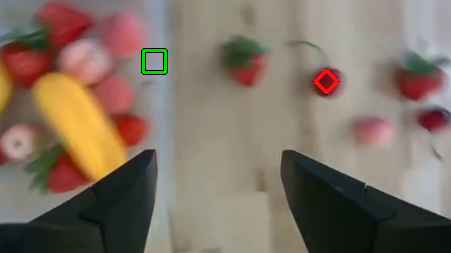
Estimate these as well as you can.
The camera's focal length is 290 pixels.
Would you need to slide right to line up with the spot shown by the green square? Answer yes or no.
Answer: no
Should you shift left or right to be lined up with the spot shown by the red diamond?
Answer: My answer: right.
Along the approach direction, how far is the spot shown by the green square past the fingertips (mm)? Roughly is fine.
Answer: Estimated 139 millimetres.
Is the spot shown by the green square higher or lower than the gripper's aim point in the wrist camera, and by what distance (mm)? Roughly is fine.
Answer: Nudge it 14 millimetres up.
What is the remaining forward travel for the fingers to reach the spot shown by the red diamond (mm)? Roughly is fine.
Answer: Roughly 133 millimetres ahead of the tips.
